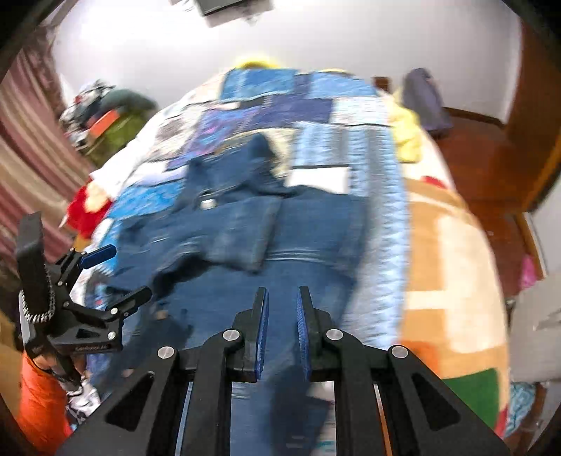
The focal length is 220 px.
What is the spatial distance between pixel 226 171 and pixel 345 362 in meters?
0.336

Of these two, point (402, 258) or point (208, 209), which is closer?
point (402, 258)

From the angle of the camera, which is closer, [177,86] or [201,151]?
[201,151]

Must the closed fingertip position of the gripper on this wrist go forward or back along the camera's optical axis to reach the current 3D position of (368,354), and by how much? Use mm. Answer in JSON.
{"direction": "back", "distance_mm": 62}

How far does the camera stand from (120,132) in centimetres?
113.3

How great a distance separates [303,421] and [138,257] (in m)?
0.403

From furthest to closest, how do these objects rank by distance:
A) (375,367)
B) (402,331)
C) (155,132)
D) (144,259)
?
1. (155,132)
2. (144,259)
3. (402,331)
4. (375,367)

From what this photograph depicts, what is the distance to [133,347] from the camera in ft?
0.747

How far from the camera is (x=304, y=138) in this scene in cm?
34.9

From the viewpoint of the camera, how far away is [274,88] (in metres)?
0.553

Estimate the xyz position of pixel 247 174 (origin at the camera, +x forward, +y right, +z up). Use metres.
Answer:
(0.298, -0.050, 0.090)

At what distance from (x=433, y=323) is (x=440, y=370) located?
0.054 meters

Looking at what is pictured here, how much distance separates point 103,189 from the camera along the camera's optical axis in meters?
0.539

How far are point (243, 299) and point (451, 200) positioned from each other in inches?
13.64

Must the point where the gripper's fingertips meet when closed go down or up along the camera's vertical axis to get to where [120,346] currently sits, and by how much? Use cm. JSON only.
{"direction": "down", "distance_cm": 5.2}

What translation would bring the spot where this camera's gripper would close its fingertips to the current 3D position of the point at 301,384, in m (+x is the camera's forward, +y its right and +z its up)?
(0.027, 0.015, -0.093)

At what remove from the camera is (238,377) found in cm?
6.4

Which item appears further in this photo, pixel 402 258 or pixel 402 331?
pixel 402 258

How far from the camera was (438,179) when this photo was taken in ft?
1.119

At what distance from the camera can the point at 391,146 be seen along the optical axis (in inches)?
12.40

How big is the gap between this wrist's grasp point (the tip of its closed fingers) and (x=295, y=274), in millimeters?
102

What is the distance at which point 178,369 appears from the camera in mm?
60

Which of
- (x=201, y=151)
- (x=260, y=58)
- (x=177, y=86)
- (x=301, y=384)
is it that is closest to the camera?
(x=301, y=384)

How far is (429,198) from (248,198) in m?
0.259

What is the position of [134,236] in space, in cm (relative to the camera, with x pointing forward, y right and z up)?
(40.5, -33.5, 0.0)

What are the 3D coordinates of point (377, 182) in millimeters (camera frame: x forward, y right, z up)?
(269, 130, 75)

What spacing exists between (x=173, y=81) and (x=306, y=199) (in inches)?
64.76
